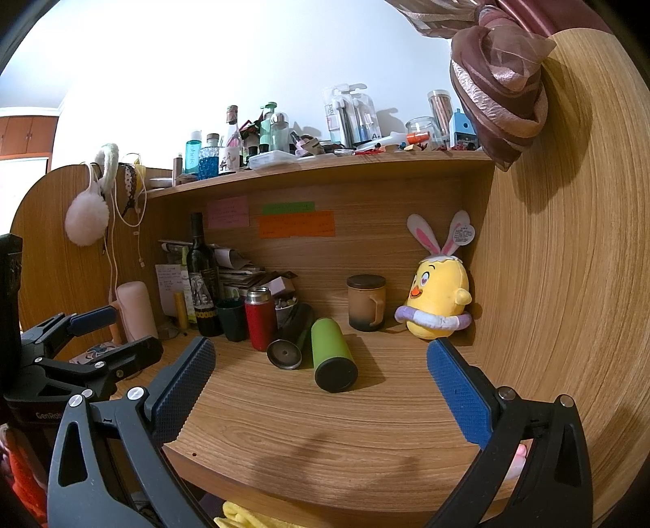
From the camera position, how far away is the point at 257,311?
1.532 ft

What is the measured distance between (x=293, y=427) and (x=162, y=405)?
0.917 feet

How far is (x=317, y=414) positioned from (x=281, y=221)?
18.90 inches

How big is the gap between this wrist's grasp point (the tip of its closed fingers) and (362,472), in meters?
0.206

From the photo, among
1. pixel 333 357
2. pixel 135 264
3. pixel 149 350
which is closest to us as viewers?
pixel 149 350

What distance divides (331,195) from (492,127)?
46.3 centimetres

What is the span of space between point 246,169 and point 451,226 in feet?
1.460

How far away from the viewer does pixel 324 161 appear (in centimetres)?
37.2

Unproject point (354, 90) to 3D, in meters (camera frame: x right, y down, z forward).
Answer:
(0.081, -0.427, 0.487)

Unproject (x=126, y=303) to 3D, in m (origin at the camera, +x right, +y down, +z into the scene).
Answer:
(-0.420, 0.075, 0.418)

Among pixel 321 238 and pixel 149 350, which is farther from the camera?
pixel 321 238

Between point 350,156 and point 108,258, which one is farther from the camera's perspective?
point 108,258

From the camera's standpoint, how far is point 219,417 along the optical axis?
29.2cm

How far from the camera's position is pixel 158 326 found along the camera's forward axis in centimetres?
57.9

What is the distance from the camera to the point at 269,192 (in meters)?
0.634

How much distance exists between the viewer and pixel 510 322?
275mm

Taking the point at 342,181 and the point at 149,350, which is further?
the point at 342,181

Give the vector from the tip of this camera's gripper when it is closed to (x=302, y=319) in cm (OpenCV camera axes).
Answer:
(-3.9, 7.2, 39.3)

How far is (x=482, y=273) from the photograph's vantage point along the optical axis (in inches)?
15.98

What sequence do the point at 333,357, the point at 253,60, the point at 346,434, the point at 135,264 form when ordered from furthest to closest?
the point at 253,60
the point at 135,264
the point at 333,357
the point at 346,434

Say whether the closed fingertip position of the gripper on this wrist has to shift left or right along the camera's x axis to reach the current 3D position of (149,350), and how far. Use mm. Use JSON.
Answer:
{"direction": "left", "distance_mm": 109}

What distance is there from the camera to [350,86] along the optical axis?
482mm

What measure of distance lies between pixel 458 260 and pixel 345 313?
12.71 inches

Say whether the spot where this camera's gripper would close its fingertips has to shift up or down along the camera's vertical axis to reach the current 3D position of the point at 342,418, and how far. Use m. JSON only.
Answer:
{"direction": "down", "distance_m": 0.168}

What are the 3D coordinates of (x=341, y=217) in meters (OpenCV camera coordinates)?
(0.050, -0.126, 0.604)

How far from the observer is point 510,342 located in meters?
0.266

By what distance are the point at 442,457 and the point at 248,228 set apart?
0.670 m
